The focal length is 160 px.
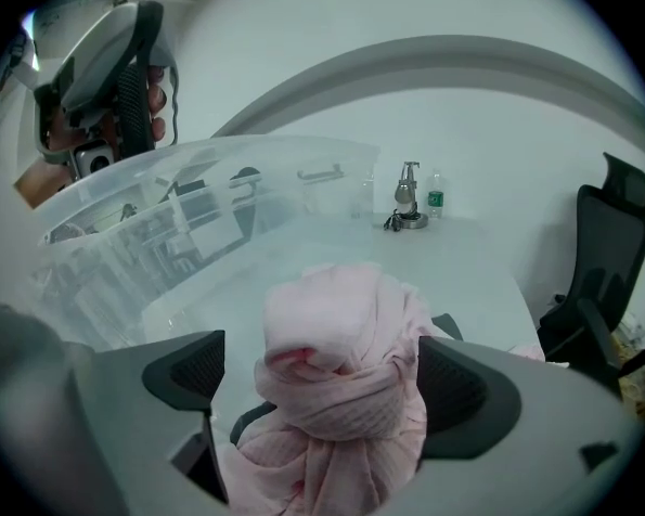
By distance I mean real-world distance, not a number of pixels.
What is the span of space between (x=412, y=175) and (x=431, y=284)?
1.358 feet

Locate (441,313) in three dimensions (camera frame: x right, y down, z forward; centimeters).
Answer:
(22.8, 10.5, 26.5)

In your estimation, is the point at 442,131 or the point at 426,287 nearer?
the point at 426,287

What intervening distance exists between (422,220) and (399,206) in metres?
0.181

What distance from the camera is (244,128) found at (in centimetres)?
94.3

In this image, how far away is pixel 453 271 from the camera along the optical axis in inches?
13.96

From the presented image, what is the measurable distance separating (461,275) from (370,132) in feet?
2.262

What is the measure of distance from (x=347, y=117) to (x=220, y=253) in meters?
0.807

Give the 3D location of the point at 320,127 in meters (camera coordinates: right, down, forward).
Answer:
(-0.007, -0.679, 0.724)

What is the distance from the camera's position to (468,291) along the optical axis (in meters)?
0.291

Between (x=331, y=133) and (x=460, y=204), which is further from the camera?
(x=331, y=133)

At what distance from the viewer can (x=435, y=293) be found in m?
0.312

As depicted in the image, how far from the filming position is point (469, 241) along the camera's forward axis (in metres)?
0.448

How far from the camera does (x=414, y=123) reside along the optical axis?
518 mm

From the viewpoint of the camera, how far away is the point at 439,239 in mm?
495

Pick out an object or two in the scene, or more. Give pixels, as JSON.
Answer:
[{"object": "knotted pink garment", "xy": [338, 387]}]

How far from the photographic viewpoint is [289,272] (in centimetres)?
47.7

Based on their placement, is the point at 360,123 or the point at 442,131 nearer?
the point at 442,131
